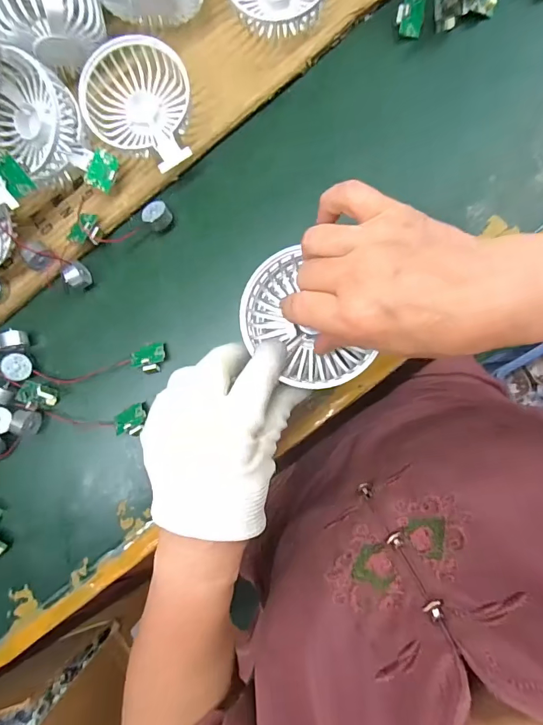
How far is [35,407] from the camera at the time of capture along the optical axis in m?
0.36

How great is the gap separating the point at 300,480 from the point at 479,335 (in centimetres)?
25.7

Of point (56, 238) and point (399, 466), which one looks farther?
point (56, 238)

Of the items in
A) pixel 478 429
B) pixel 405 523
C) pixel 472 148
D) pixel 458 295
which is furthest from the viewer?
pixel 472 148

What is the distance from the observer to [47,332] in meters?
0.38

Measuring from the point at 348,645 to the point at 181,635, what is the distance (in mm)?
97

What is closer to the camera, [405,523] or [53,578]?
[405,523]

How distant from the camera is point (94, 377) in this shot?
370 mm

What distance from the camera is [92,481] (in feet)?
1.21

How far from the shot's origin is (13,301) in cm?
37.1

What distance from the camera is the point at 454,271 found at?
0.597 feet

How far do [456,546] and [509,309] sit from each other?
0.435 feet

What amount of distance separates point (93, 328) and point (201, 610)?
0.26m

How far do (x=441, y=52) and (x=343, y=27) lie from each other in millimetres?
88

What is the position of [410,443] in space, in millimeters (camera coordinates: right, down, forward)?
(110, 64, 320)

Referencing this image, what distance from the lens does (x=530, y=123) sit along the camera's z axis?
1.104ft

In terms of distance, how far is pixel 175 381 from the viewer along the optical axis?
0.23m

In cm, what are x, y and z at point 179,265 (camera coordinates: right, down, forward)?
(-8.4, -8.9, 37.2)

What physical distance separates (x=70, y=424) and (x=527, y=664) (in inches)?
13.94

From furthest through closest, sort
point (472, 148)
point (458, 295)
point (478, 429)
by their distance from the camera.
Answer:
1. point (472, 148)
2. point (478, 429)
3. point (458, 295)

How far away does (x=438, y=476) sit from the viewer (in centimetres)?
26.4

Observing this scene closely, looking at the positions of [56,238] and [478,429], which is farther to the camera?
[56,238]

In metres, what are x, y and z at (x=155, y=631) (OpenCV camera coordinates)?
(-0.072, 0.167, 0.252)
